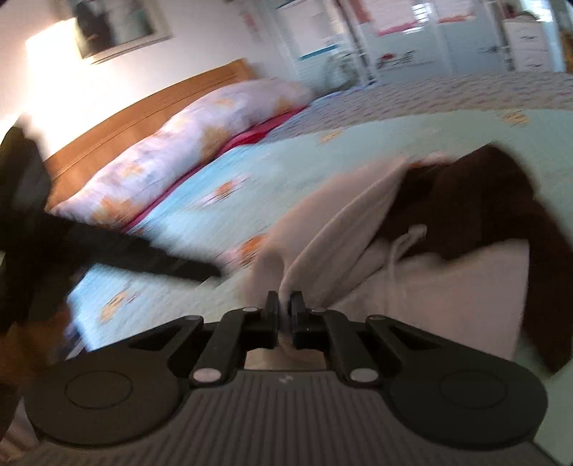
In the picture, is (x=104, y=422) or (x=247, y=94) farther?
(x=247, y=94)

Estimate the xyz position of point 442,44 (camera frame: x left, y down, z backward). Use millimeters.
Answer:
(-1229, -1512, -1464)

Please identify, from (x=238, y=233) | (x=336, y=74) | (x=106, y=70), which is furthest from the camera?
(x=336, y=74)

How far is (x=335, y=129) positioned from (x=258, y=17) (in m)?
2.02

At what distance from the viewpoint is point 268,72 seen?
206.9cm

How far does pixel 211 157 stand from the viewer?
1099 millimetres

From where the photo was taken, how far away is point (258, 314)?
0.320 ft

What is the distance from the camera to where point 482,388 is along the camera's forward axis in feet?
0.14

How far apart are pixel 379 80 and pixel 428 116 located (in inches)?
68.33

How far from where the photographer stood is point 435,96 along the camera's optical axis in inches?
30.92

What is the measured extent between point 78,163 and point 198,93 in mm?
834

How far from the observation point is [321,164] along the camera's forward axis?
61.2 cm

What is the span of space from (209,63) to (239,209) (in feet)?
5.27

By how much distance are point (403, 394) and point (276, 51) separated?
8.910ft

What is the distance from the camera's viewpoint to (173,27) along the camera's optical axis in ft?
4.29

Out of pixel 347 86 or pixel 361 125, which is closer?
pixel 361 125

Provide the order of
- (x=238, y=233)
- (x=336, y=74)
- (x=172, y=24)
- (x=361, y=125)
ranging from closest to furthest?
(x=238, y=233) < (x=361, y=125) < (x=172, y=24) < (x=336, y=74)

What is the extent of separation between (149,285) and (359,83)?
236.6cm

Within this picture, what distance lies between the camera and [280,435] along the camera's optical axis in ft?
0.13

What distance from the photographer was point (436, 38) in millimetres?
1457

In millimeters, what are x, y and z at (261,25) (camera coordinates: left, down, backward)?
(255, -1922, -1914)

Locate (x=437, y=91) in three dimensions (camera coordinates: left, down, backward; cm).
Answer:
(-60.1, -57.6, -84.5)

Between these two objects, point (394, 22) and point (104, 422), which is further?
point (394, 22)
